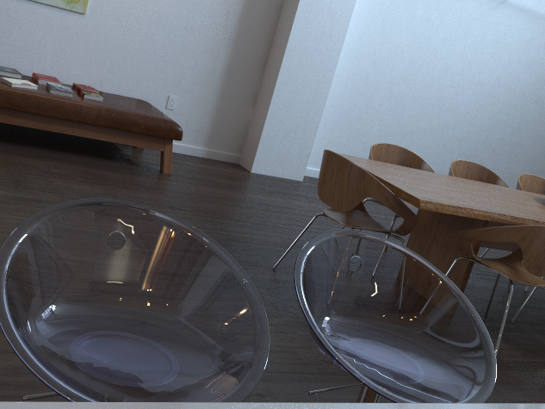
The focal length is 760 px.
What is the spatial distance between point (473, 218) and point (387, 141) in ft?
13.4

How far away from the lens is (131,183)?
5771mm

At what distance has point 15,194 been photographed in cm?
475

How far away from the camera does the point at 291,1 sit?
7.20 metres

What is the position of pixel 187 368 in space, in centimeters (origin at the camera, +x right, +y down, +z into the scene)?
(-16, 31, 146)

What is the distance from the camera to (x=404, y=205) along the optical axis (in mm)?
4380

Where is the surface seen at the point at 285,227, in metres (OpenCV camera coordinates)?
(0.10, 0.18, 5.81)

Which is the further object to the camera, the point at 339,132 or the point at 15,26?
the point at 339,132

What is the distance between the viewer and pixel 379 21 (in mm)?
7862

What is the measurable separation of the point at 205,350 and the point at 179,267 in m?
0.19

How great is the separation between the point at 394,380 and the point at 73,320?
0.70 m

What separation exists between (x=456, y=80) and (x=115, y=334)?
7.62 metres

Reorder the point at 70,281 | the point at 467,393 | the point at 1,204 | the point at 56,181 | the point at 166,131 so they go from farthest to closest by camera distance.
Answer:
the point at 166,131 > the point at 56,181 > the point at 1,204 > the point at 467,393 > the point at 70,281

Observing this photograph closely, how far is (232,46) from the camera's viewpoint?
23.8 ft

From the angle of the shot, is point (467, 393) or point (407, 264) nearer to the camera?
point (467, 393)

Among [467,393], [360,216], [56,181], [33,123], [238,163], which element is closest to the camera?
[467,393]

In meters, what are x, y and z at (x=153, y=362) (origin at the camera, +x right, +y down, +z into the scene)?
(-0.23, 0.30, 1.46)

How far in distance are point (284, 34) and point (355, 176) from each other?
3282 mm

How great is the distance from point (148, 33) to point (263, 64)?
1209 mm

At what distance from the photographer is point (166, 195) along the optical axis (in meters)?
5.72

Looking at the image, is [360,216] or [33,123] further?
[33,123]

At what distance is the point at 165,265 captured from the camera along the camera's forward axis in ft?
5.30

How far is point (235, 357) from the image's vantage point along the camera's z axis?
148 cm
